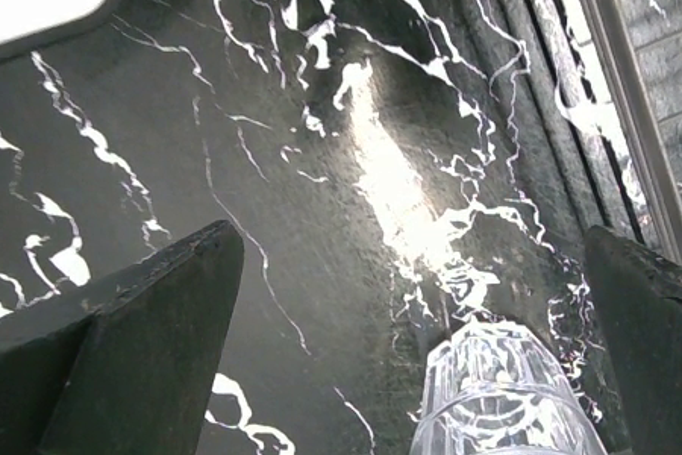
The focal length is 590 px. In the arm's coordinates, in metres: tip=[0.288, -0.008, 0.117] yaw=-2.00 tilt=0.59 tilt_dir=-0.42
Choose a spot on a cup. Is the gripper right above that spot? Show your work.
Cup: pixel (506, 446)
Going straight down, the gripper lands at: (419, 137)
Gap right in the picture ≈ 0.031 m
Gap up in the picture ≈ -0.088 m
Picture right, in the arm's axes = (cos(yaw), sin(yaw)) = (cos(-2.00), sin(-2.00)) = (-0.416, -0.909)
Picture up, in the arm's axes = (-sin(yaw), cos(yaw)) = (0.909, -0.416)
Move = gap right × picture right + gap up × picture up = 0.031 × (-0.416, -0.909) + (-0.088) × (0.909, -0.416) = (-0.093, 0.008) m
New position = tip + move = (0.288, -0.008) + (-0.093, 0.008) = (0.195, 0.000) m
Length of the move = √((-0.093)² + 0.008²) = 0.093 m
Lined up (within 0.02 m)? 0.093 ≥ 0.02, so no
